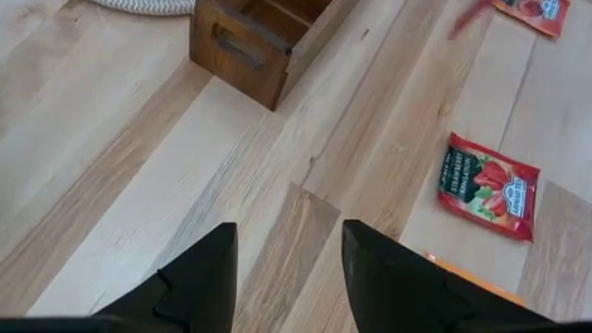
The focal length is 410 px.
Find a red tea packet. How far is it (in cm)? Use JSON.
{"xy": [486, 183], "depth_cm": 30.4}
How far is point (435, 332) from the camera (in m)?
0.061
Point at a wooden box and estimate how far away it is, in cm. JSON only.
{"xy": [246, 33], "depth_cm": 25.8}
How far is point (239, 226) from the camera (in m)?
0.269
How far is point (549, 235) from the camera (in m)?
0.299
